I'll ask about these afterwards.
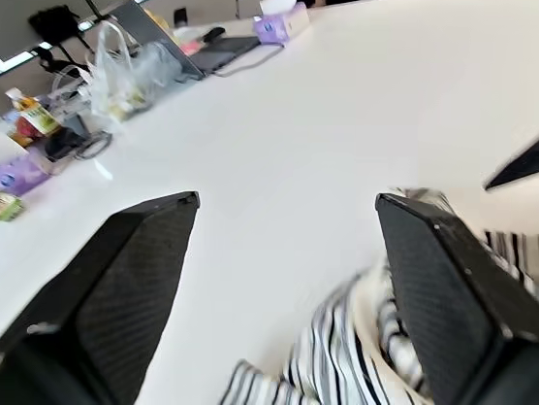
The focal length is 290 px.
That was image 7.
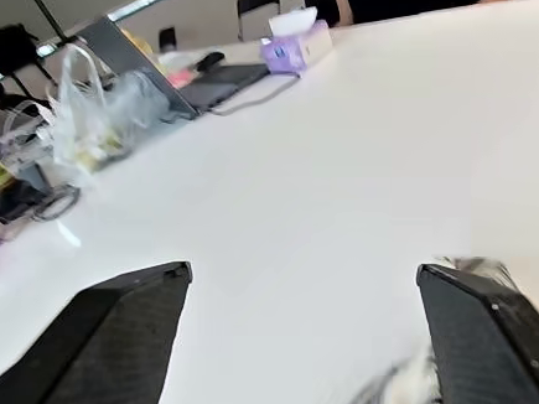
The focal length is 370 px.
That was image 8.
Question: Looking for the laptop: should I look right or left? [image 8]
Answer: left

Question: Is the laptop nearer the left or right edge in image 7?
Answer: left

